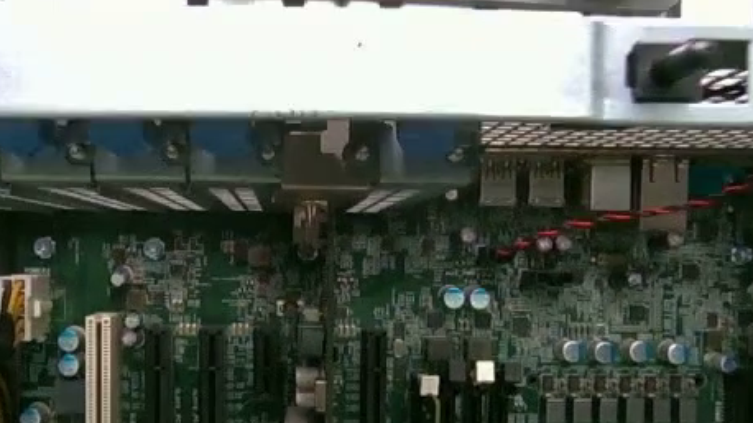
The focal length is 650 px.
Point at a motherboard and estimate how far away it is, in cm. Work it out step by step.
Location: (528, 364)
Edges: (24, 364), (726, 385)
Size in the image = sqrt((726 - 24)**2 + (385 - 364)**2) = 702 px
Actual size ~ 27.4 cm
Depth = focal length * actual size / size in the image = 650 * 27.4 / 702 = 25.4 cm
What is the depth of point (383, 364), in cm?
24.2
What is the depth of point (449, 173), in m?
0.141
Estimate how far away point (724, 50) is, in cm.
10.1
